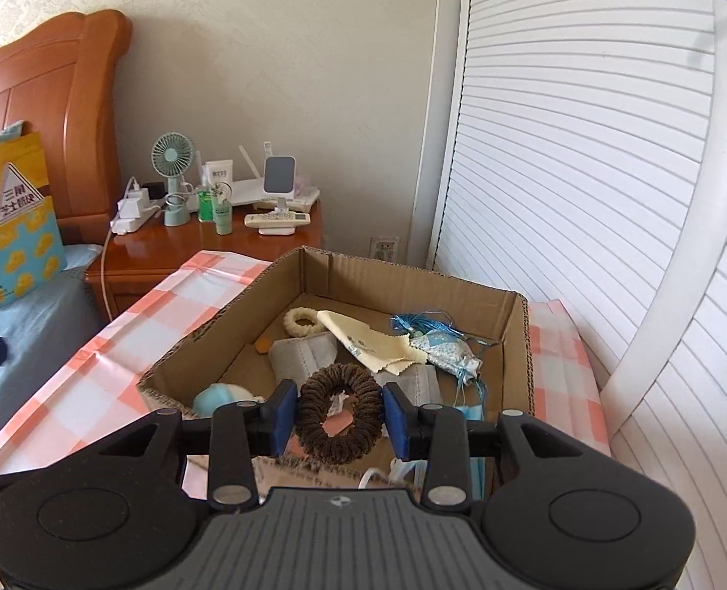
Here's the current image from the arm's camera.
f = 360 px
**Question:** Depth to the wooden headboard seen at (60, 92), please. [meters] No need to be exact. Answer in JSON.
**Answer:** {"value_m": 0.55}

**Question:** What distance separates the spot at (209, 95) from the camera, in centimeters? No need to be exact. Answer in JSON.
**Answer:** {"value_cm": 78}

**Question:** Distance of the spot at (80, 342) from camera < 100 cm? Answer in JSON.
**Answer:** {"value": true}

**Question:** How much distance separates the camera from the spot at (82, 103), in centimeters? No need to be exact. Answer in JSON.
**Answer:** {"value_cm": 57}

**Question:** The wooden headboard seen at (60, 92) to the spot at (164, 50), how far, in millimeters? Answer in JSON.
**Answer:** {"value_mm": 296}

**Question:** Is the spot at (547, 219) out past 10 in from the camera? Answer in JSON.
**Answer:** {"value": true}

